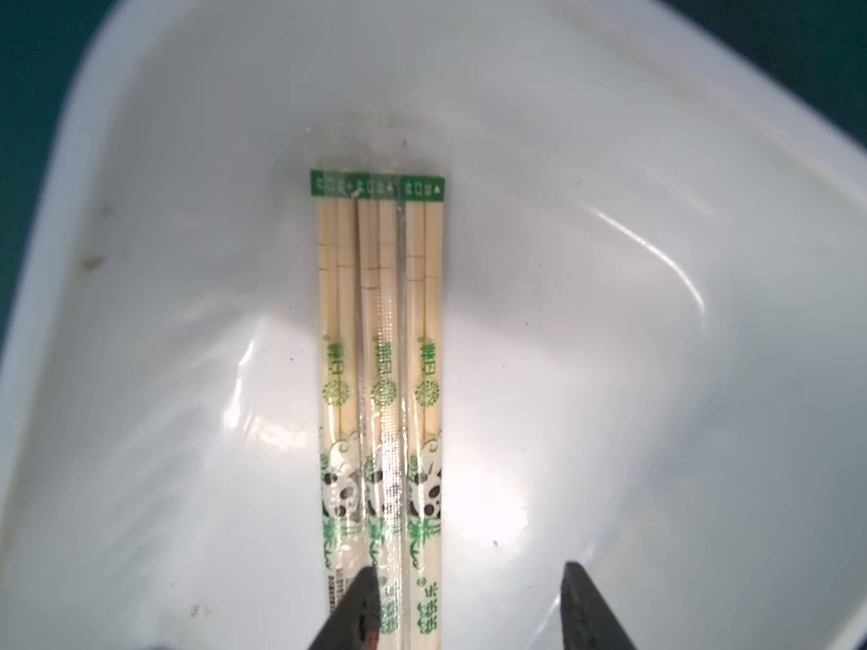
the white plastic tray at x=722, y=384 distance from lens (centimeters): 14
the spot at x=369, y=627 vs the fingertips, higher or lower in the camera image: lower
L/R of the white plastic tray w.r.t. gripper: right
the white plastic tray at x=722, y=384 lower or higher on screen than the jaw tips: higher
